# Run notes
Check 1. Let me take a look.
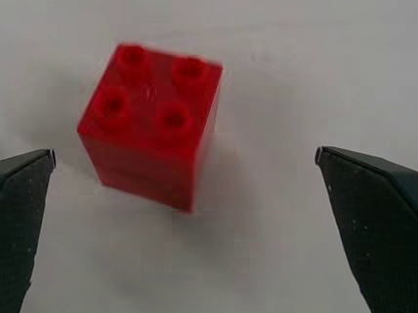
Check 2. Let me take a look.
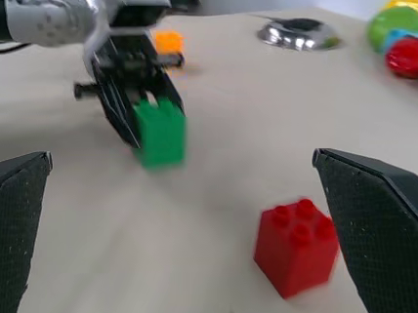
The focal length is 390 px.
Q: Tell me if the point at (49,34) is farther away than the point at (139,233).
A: Yes
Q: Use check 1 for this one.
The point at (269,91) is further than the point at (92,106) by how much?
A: 0.047 m
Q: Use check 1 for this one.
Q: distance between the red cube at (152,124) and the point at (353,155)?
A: 0.052 m
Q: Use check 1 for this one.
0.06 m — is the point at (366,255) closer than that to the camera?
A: No
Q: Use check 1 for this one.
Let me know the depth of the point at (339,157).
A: 0.096 m
